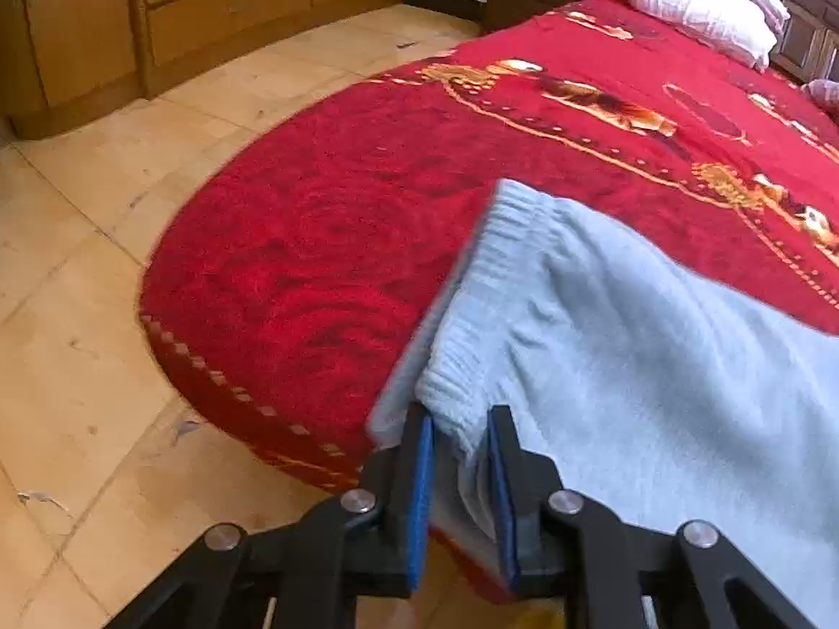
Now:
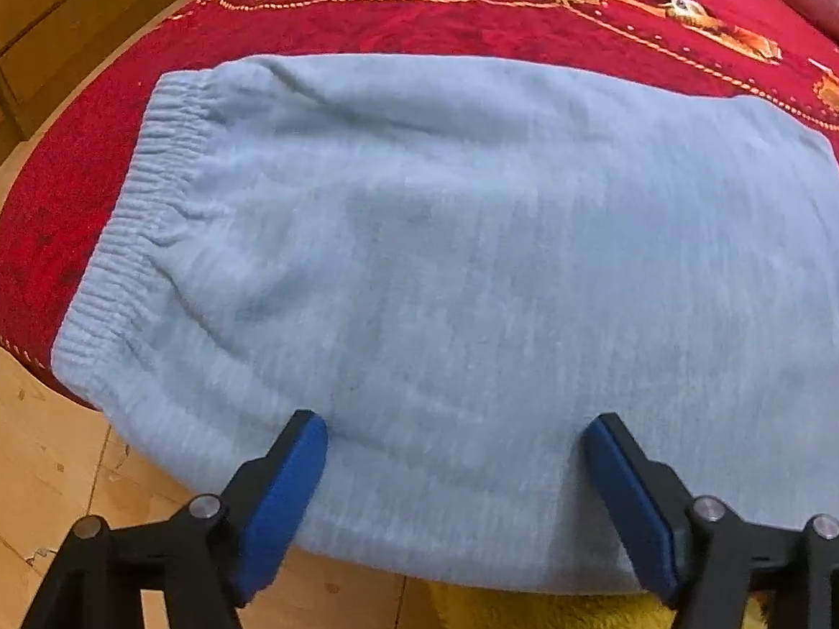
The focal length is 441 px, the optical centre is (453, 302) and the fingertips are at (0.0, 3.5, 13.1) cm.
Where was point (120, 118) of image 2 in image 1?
[364, 179]
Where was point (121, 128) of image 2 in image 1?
[367, 192]
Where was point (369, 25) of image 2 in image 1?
[606, 191]
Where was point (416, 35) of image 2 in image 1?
[644, 220]
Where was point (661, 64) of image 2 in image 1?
[797, 288]
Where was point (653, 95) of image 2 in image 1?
[813, 341]
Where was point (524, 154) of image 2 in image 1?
[745, 383]
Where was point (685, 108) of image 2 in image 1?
[832, 352]
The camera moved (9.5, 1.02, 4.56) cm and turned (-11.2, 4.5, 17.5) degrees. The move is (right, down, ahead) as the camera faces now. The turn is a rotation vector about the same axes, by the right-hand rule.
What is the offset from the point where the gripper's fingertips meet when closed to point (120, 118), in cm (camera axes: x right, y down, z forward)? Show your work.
Match in image 1: (364, 179)
Lens distortion: too large to triangulate
Depth ≈ 18.3 cm
Right of the camera ≈ -19.2 cm
Down from the camera ≈ -10.6 cm
Offset = (right, down, depth) − fingertips = (-19.2, -10.6, 18.3) − (0.0, 3.5, 13.1) = (-19.2, -14.1, 5.2) cm
Between the fingers? no
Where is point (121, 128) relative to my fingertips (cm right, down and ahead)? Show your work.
Match in image 1: (367, 192)
Lens distortion: too large to triangulate
Depth ≈ 17.8 cm
Right of the camera ≈ -18.4 cm
Down from the camera ≈ -9.6 cm
Offset = (right, down, depth) − fingertips = (-18.4, -9.6, 17.8) − (0.0, 3.5, 13.1) = (-18.4, -13.1, 4.7) cm
Between the fingers? no
